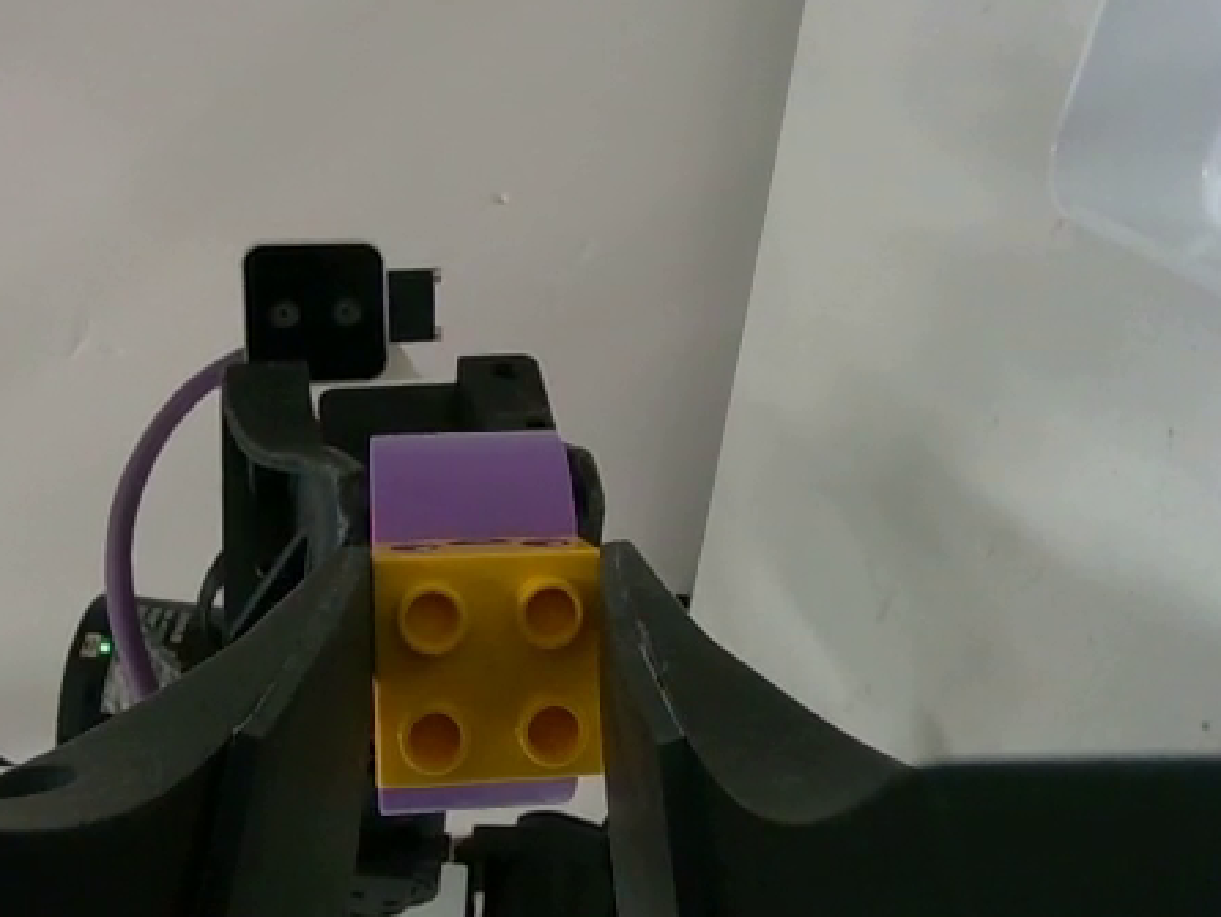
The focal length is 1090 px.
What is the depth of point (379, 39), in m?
0.698
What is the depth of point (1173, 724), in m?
0.267
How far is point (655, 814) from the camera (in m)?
0.084
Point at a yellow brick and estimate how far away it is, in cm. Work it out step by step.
Pixel: (488, 628)
Endpoints: (486, 543), (490, 781)
Span in pixels = √((490 − 486)² + (781 − 543)²) = 238 px
Actual span ≈ 3.1 cm
Depth = focal length × actual span / span in pixels = 1090 × 3.1 / 238 = 14.2 cm
